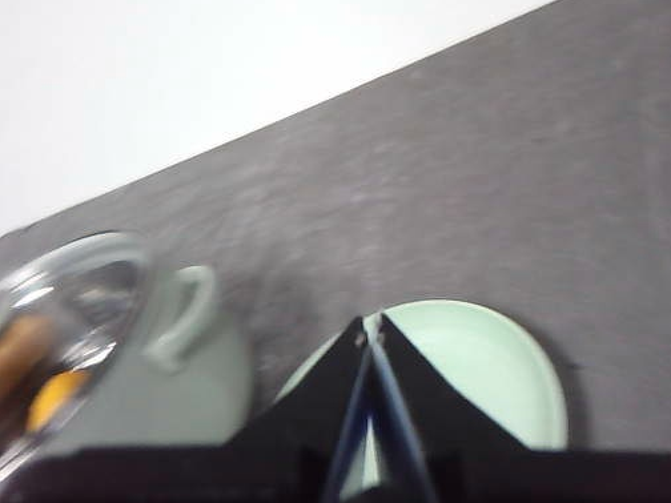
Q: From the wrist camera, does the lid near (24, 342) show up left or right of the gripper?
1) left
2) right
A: 1)
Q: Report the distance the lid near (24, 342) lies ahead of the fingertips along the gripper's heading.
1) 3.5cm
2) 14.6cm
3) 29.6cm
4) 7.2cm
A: 3)
